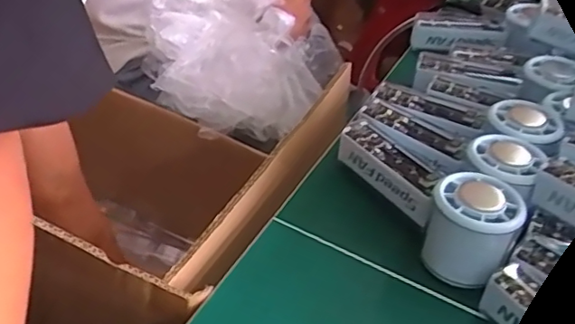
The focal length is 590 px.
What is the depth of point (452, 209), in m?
0.40
